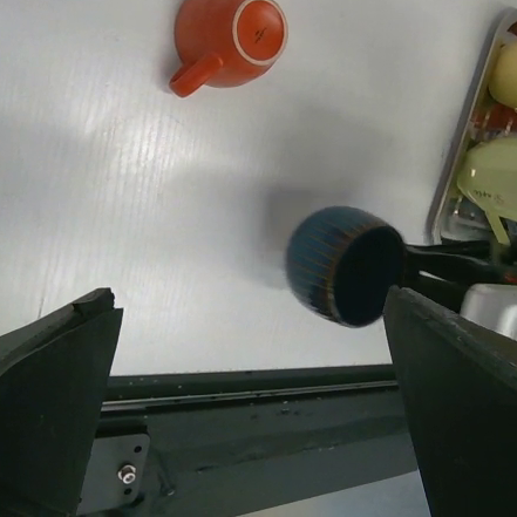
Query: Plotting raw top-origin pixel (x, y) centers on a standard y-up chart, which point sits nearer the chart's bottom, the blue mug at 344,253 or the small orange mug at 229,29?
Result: the small orange mug
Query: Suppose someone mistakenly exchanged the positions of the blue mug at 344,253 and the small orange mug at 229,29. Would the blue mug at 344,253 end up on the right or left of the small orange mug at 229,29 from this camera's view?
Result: left
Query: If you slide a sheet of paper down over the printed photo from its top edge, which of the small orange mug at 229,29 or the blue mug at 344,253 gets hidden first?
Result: the small orange mug
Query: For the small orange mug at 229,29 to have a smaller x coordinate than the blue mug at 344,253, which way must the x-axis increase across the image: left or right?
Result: right
